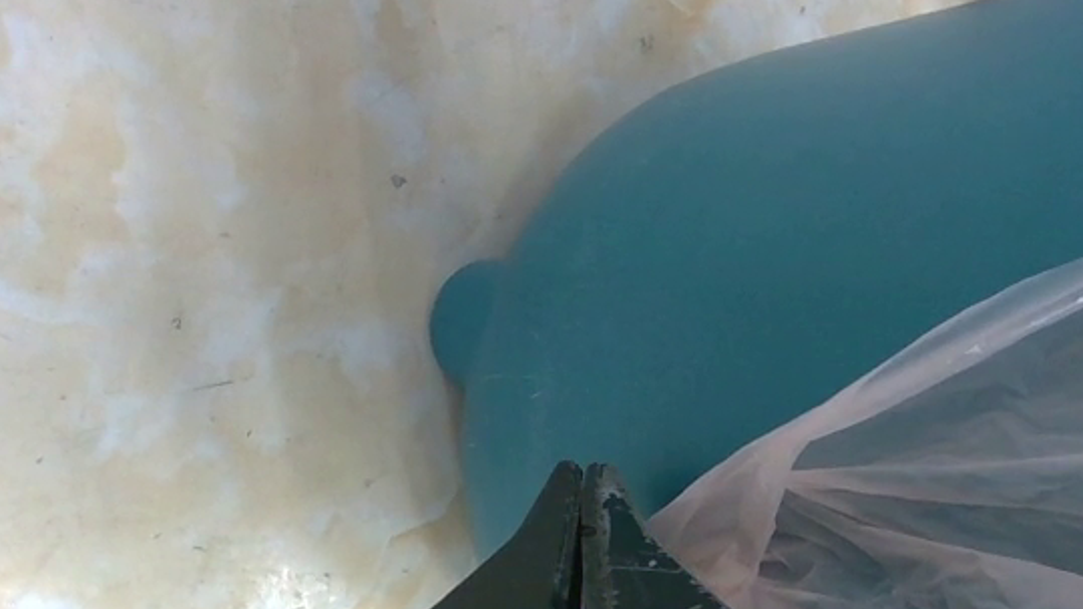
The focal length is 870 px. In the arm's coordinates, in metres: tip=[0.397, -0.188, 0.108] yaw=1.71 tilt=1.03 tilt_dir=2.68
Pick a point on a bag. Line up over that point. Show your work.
Bag: pixel (951, 503)
Where the gripper would land: (337, 429)
Error right in the picture ≈ 0.024 m
Error up in the picture ≈ 0.003 m
Picture right, in the arm's axes = (cos(yaw), sin(yaw)) = (cos(1.71), sin(1.71)) = (-0.139, 0.990)
Picture up, in the arm's axes = (-sin(yaw), cos(yaw)) = (-0.990, -0.139)
Move = error right × picture right + error up × picture up = 0.024 × (-0.139, 0.990) + 0.003 × (-0.990, -0.139) = (-0.006, 0.023) m
New position = tip + move = (0.397, -0.188) + (-0.006, 0.023) = (0.391, -0.165) m
Length of the move = √((-0.006)² + 0.023²) = 0.024 m
Already lined up (within 0.02 m)? 0.024 ≥ 0.02, so no
